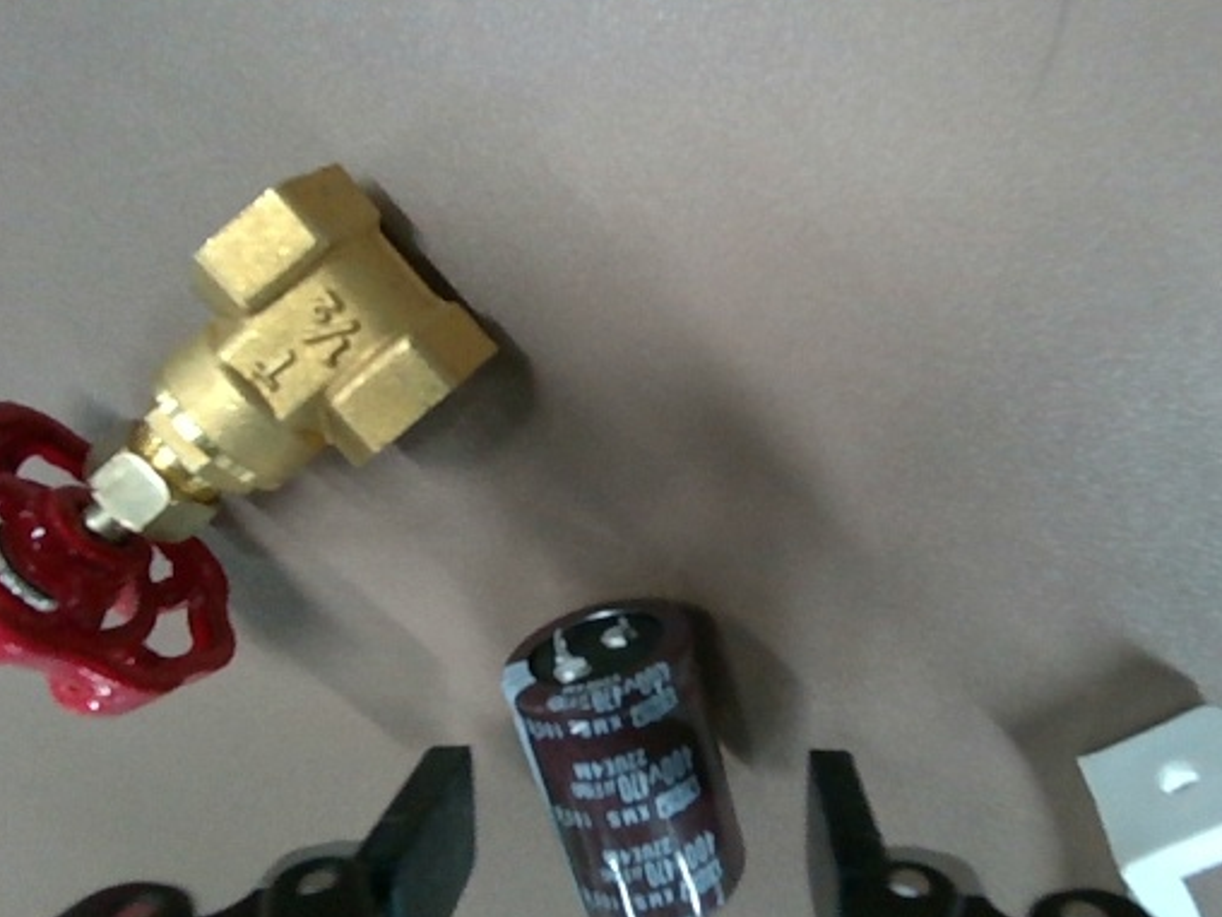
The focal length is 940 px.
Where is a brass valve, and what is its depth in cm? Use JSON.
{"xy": [328, 345], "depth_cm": 12.1}
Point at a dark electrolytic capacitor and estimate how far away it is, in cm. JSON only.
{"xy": [604, 694], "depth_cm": 13.3}
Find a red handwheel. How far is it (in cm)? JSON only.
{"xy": [44, 595], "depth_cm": 12.1}
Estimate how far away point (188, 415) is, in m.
0.12
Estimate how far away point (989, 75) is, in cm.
12.6
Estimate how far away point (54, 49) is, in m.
0.13
